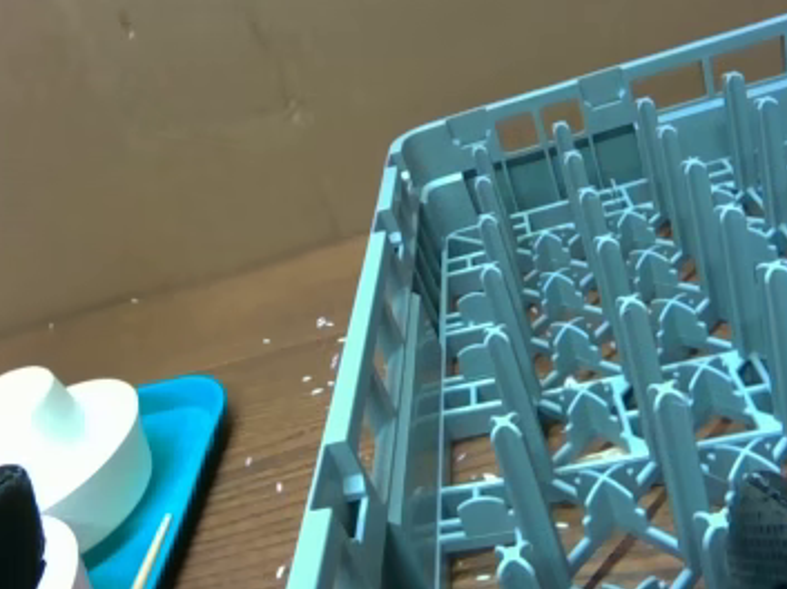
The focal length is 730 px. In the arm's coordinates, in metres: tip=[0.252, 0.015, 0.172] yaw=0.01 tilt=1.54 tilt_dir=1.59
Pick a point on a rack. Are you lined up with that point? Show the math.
Rack: at (745, 404)
Going straight down, the gripper lands: below the picture
Offset right in the picture ≈ 0.107 m
Offset up in the picture ≈ 0.182 m
Picture right, in the arm's axes = (cos(yaw), sin(yaw)) = (cos(0.01), sin(0.01)) = (1.000, 0.010)
Picture up, in the arm's axes = (-sin(yaw), cos(yaw)) = (-0.010, 1.000)
Move = offset right × picture right + offset up × picture up = 0.107 × (1.000, 0.010) + 0.182 × (-0.010, 1.000) = (0.105, 0.183) m
Target = tip + move = (0.252, 0.015) + (0.105, 0.183) = (0.357, 0.198) m
Distance to move = √(0.105² + 0.183²) = 0.211 m
Lined up (within 0.02 m)? 0.211 ≥ 0.02, so no
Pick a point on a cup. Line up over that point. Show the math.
Cup: at (50, 445)
Going straight down, the gripper lands: below the picture
Offset right in the picture ≈ -0.231 m
Offset up in the picture ≈ 0.222 m
Picture right, in the arm's axes = (cos(yaw), sin(yaw)) = (cos(0.01), sin(0.01)) = (1.000, 0.010)
Picture up, in the arm's axes = (-sin(yaw), cos(yaw)) = (-0.010, 1.000)
Move = offset right × picture right + offset up × picture up = -0.231 × (1.000, 0.010) + 0.222 × (-0.010, 1.000) = (-0.233, 0.220) m
Target = tip + move = (0.252, 0.015) + (-0.233, 0.220) = (0.019, 0.235) m
Distance to move = √((-0.233)² + 0.220²) = 0.320 m
Lined up before the move (within 0.02 m)? 0.320 ≥ 0.02, so no
